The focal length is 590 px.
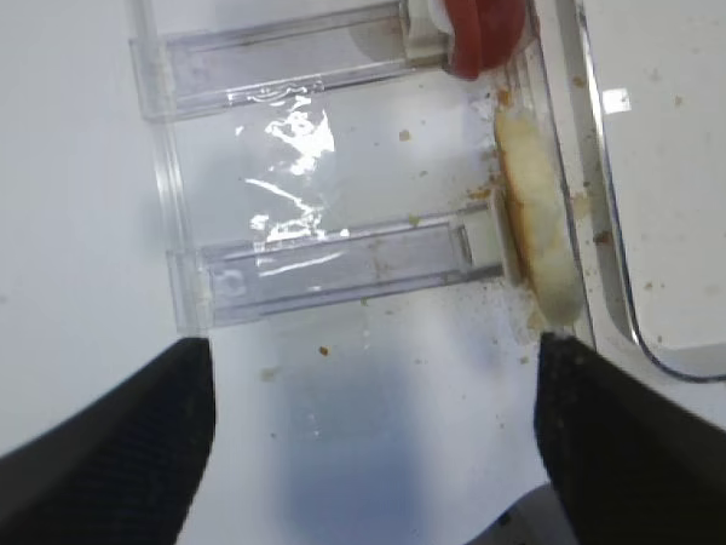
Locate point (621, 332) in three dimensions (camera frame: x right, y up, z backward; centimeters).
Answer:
(12.0, -2.8, -27.7)

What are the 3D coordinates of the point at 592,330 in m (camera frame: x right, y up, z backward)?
(0.107, -0.027, -0.277)

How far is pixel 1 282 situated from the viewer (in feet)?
0.948

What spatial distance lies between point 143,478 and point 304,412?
197mm

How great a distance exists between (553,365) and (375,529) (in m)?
0.205

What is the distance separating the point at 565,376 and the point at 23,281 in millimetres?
270

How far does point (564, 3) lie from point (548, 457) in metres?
0.229

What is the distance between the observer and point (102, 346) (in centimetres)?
28.8

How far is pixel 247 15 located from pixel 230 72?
2.8 cm

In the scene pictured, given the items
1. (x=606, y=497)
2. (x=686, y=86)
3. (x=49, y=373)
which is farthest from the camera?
(x=49, y=373)

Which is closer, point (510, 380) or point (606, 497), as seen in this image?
point (606, 497)

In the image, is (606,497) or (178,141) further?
(178,141)

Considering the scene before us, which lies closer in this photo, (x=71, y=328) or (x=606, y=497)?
(x=606, y=497)

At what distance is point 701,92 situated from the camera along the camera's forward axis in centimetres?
26.8

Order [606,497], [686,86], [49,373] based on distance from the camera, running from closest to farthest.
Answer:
[606,497] < [686,86] < [49,373]

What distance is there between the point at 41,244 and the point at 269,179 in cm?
11.3

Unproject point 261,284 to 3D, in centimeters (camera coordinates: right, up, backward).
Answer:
(-4.8, -0.5, -28.3)

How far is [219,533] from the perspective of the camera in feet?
0.945

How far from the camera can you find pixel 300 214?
0.281m

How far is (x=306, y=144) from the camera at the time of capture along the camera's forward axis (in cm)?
28.0

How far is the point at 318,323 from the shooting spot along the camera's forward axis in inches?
11.13

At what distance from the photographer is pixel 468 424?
282 millimetres

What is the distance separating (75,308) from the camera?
287mm
